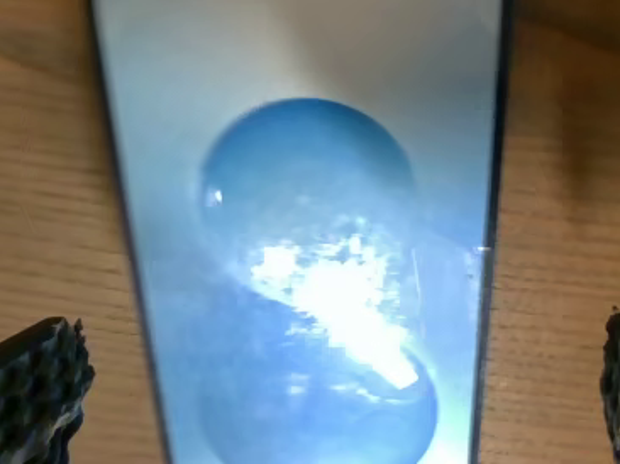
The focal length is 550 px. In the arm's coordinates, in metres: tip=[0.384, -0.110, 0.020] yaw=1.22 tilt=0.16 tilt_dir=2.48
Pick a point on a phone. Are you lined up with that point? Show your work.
Phone: at (304, 176)
Where the gripper would land: (339, 280)
Offset right in the image ≈ -0.007 m
Offset up in the image ≈ 0.023 m
Image right, in the arm's axes = (cos(yaw), sin(yaw)) = (cos(1.22), sin(1.22)) = (0.344, 0.939)
Image up, in the arm's axes = (-sin(yaw), cos(yaw)) = (-0.939, 0.344)
Move = offset right × image right + offset up × image up = -0.007 × (0.344, 0.939) + 0.023 × (-0.939, 0.344) = (-0.024, 0.001) m
New position = tip + move = (0.384, -0.110) + (-0.024, 0.001) = (0.360, -0.109) m
Distance to move = √((-0.024)² + 0.001²) = 0.024 m
Lined up (within 0.02 m)? 0.024 ≥ 0.02, so no
